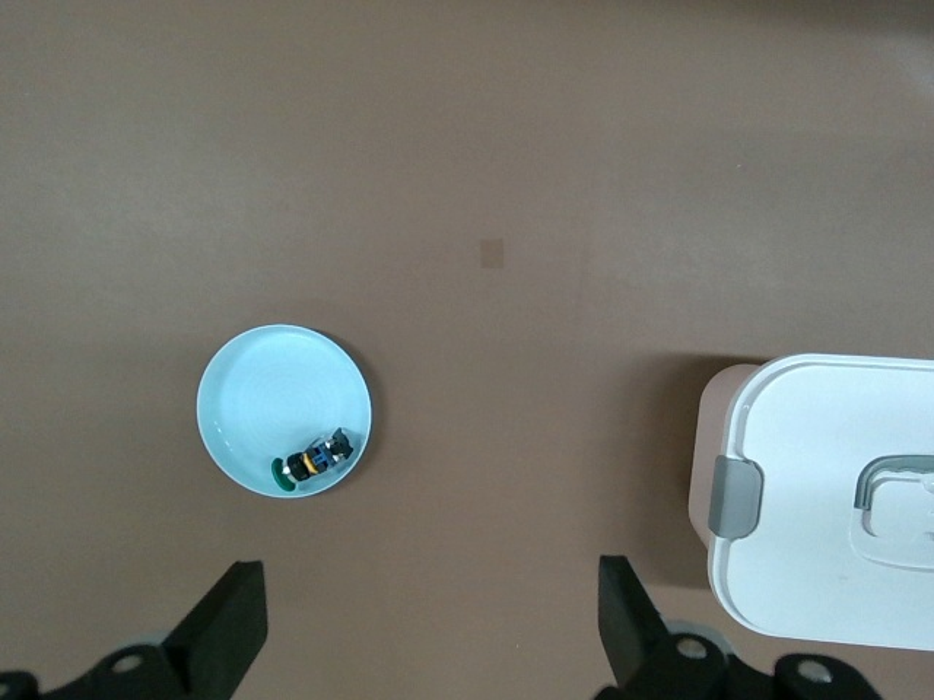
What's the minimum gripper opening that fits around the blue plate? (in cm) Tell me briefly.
18.6 centimeters or so.
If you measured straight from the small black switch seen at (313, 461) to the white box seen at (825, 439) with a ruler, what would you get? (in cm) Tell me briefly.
~46.2 centimeters
